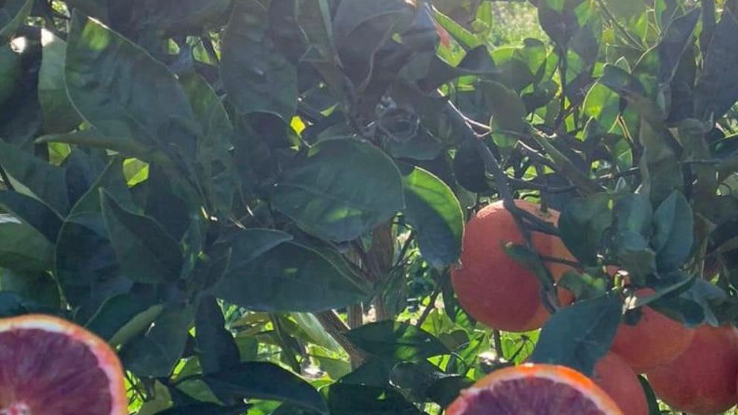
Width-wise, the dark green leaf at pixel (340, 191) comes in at 5.6 cm.
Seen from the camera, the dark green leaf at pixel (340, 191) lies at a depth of 87.4 cm.
